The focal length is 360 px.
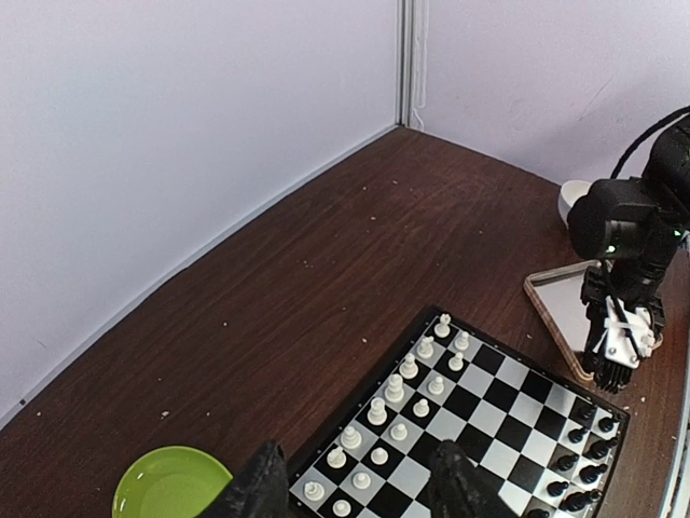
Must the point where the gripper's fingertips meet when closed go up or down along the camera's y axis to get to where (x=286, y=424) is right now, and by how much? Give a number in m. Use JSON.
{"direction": "down", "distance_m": 0.109}

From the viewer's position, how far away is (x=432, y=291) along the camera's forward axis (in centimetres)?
46.9

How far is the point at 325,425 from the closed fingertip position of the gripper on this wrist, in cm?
28.1

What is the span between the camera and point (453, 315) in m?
0.428

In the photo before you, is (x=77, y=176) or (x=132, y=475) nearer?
(x=132, y=475)

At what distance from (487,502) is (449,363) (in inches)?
13.02

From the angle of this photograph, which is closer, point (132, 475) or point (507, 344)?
point (132, 475)

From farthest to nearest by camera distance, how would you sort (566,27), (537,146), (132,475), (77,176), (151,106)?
(537,146), (566,27), (151,106), (77,176), (132,475)

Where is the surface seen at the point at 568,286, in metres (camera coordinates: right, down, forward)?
(0.309, 0.024, 0.463)

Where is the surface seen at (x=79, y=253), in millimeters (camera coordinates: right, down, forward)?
(-365, -22, 386)

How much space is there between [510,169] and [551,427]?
52.8 centimetres

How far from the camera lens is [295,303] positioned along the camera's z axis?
1.519 ft

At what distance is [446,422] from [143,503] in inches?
12.77

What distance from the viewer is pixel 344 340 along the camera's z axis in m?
0.423

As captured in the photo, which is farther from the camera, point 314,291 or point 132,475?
point 314,291

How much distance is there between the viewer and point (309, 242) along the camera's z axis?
542 mm

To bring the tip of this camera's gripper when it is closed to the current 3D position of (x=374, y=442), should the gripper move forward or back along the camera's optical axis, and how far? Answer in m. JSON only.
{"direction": "forward", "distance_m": 0.229}

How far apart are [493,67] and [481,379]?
633mm

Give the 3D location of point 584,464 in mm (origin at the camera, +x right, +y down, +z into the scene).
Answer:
(235, 199, 283)

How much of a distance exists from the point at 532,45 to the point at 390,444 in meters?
0.725

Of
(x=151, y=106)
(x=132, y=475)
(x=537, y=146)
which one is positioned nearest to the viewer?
(x=132, y=475)

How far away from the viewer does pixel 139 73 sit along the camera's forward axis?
35.1 centimetres

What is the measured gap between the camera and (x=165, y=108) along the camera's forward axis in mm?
405

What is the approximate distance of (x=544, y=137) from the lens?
26.29 inches

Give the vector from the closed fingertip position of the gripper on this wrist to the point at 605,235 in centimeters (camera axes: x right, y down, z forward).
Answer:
(20.3, -8.1, 15.4)

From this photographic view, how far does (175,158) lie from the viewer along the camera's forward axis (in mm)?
452

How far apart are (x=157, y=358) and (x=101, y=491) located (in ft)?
0.602
